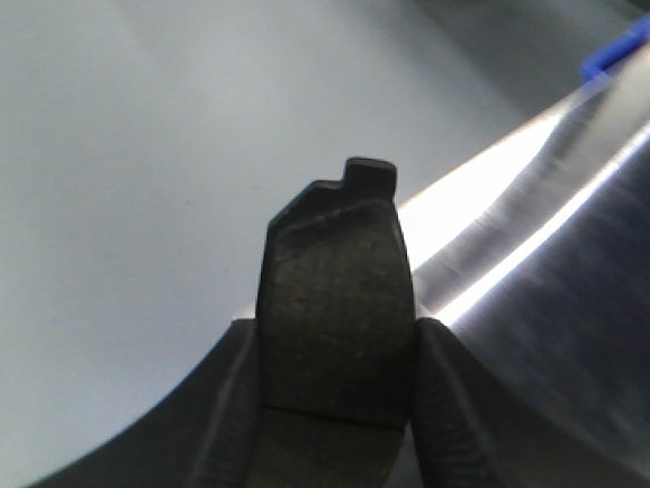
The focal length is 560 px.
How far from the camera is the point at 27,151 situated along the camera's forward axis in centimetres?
142.6

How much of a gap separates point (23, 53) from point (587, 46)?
1608mm

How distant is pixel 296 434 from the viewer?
0.117 metres

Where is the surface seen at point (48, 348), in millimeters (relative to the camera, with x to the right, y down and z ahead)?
(-561, 211, 1159)

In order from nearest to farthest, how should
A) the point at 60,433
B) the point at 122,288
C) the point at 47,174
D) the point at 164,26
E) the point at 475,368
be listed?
the point at 475,368, the point at 60,433, the point at 122,288, the point at 47,174, the point at 164,26

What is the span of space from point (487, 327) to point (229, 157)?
1168mm

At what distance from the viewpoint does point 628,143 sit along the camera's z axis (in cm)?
36.3

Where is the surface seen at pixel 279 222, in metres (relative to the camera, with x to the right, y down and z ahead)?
(-0.010, -0.005, 0.116)

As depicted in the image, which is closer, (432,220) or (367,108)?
(432,220)

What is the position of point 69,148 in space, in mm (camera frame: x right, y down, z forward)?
(-649, -243, 1423)

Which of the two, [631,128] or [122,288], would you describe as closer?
[631,128]

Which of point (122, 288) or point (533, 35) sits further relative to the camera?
point (533, 35)

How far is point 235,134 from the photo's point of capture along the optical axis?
1423mm

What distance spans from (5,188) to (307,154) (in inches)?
29.08

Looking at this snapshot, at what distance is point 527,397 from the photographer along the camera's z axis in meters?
0.278

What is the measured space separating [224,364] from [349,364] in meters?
0.028

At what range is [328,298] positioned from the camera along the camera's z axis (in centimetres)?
11.0

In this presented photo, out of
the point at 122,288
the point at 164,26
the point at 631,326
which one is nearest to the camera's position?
the point at 631,326

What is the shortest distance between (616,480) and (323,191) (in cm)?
7.1

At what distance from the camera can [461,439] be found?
8.7 cm

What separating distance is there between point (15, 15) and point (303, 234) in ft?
6.453

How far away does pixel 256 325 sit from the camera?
0.113 meters

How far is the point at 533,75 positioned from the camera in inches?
58.23
